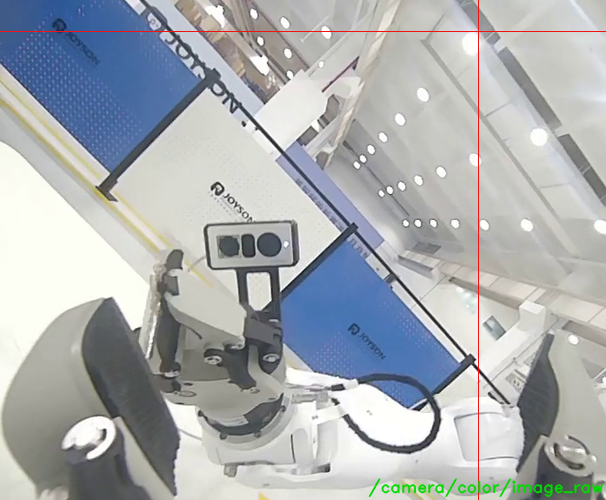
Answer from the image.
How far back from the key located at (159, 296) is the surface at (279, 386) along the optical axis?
0.2 ft
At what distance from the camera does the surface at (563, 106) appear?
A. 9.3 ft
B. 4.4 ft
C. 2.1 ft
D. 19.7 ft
D
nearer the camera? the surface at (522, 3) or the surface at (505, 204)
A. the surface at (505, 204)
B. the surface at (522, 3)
B
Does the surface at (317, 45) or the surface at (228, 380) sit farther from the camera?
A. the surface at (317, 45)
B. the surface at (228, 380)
A
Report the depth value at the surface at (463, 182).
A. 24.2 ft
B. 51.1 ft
A
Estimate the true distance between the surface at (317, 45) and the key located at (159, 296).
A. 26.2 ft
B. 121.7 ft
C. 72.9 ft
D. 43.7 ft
A
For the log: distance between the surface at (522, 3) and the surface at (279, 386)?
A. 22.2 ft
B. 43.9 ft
A
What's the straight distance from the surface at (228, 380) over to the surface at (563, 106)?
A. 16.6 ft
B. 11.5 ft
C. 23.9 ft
C
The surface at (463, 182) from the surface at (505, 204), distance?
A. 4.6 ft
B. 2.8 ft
B
